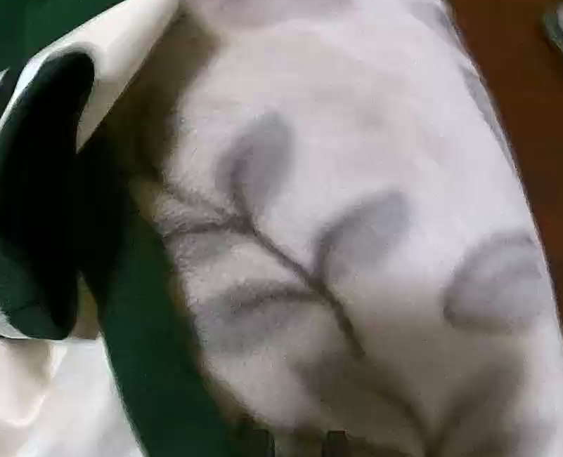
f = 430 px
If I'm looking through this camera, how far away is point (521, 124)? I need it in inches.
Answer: 22.6 in
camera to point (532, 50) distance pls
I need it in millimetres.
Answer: 608 mm
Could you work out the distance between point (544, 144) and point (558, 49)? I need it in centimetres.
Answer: 22.6 cm
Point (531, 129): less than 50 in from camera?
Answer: Yep
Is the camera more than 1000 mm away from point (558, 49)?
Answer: Nope
